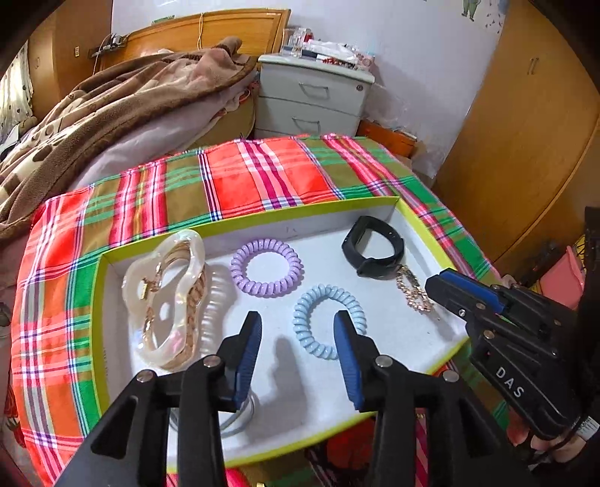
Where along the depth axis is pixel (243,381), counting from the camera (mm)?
around 75 mm
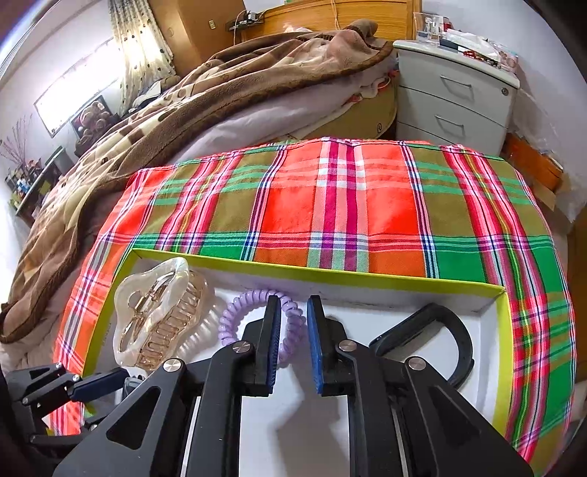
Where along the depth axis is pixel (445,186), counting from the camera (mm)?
around 163 mm
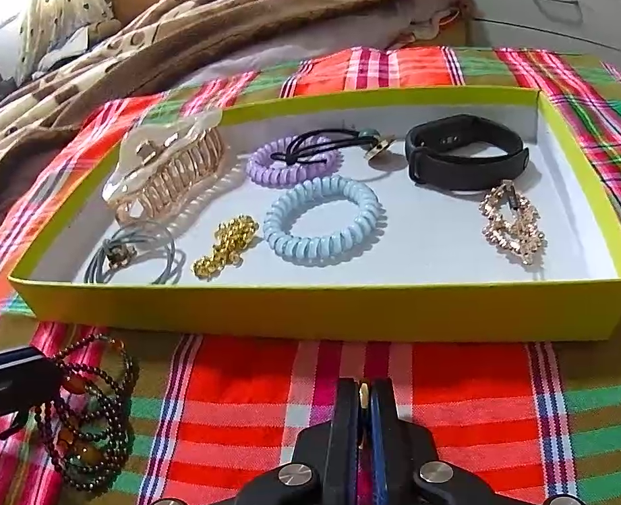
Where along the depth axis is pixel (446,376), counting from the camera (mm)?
around 130 mm
